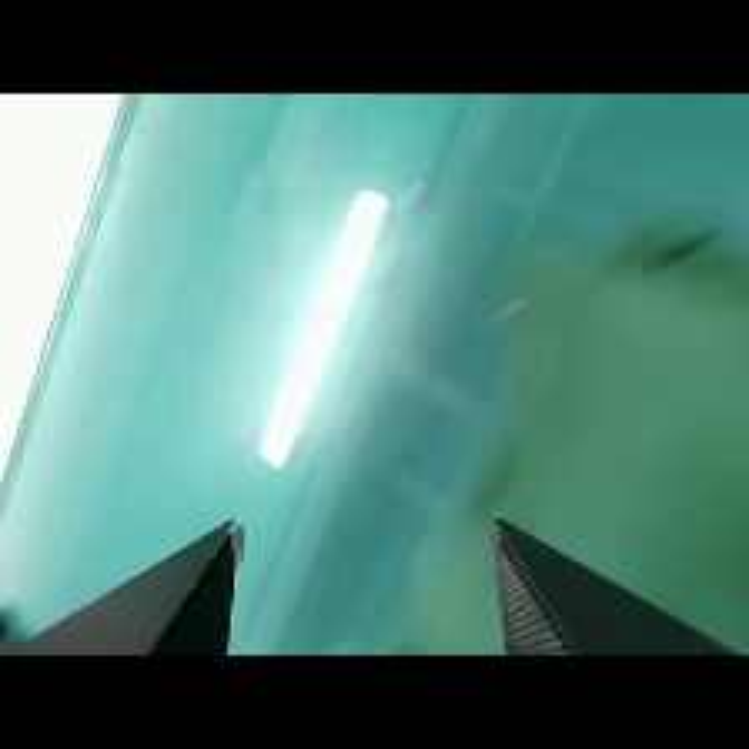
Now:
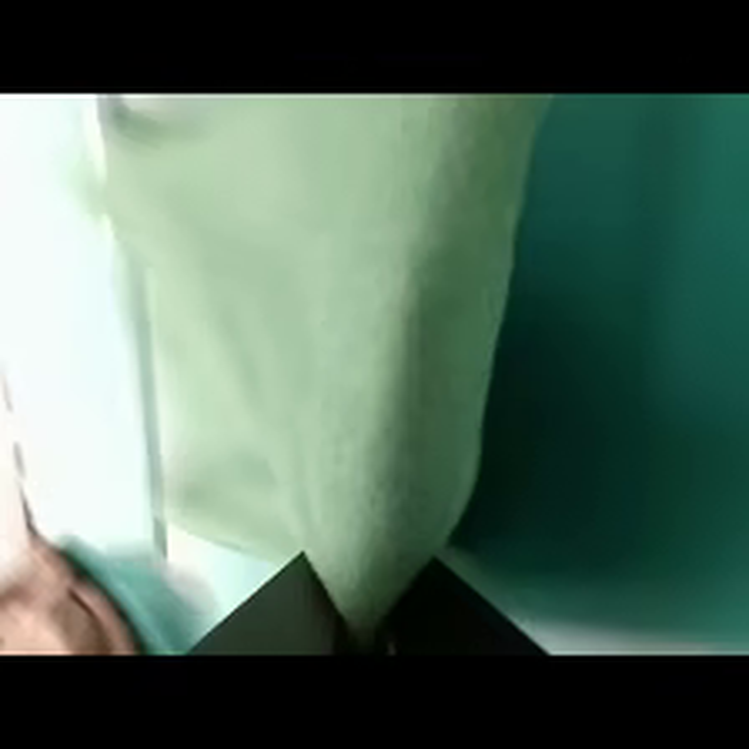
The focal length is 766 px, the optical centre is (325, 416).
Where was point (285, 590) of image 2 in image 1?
on the gripper
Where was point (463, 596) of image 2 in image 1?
on the gripper
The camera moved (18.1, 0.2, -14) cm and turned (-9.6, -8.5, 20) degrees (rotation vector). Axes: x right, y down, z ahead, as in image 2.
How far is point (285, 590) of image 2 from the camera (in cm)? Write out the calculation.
Match in image 1: it moves with the camera, so can't triangulate
Depth ~ 15.5 cm
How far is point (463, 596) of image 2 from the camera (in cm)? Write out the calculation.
Match in image 1: it moves with the camera, so can't triangulate
Depth ~ 14.5 cm
